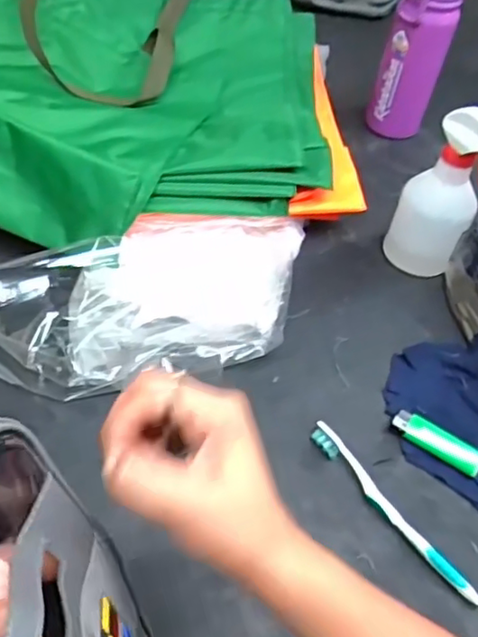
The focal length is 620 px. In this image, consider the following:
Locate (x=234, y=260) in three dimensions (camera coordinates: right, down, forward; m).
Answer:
(-0.004, -0.062, 0.668)

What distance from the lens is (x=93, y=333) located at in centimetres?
57.9

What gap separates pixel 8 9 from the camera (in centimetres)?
76.1

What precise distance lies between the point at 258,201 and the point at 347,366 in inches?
7.90

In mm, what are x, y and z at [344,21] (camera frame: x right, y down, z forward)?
(188, -533, 1107)

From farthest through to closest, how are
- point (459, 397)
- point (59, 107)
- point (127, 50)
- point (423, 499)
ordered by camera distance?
point (127, 50), point (59, 107), point (459, 397), point (423, 499)

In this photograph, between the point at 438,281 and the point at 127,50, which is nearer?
the point at 438,281

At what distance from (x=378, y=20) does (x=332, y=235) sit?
54.8cm

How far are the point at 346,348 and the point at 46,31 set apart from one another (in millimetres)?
541

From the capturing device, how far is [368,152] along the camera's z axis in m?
0.85

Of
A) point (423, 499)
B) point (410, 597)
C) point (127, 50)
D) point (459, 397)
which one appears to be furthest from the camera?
point (127, 50)

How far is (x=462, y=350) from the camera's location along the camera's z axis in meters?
0.62

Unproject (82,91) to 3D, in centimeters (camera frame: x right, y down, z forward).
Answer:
(-18.9, -27.5, 74.3)

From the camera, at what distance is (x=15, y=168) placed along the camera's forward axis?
1.991 ft

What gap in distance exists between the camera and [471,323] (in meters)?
0.63

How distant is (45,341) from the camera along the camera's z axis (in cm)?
57.8

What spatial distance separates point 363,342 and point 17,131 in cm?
40.0

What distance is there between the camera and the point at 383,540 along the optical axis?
1.623 feet

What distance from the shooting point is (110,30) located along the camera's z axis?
2.654 ft

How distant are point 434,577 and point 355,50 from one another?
92.3 centimetres

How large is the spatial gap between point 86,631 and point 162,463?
75 mm

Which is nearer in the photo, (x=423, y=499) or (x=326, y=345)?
(x=423, y=499)

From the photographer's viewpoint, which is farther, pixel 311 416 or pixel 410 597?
pixel 311 416
